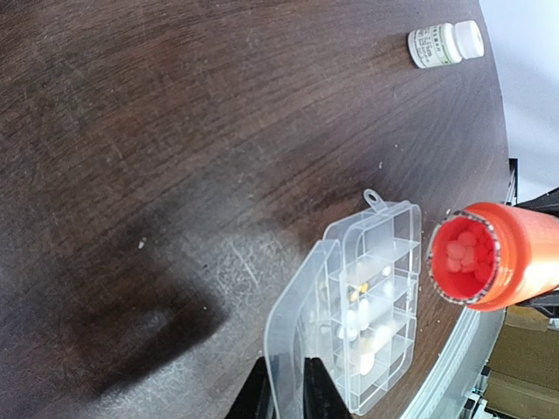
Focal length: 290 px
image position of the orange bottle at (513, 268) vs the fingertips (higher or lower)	higher
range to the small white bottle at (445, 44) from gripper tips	205 millimeters
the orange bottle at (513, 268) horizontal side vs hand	right
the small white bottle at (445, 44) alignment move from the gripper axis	102 millimeters to the right; 129 millimeters up
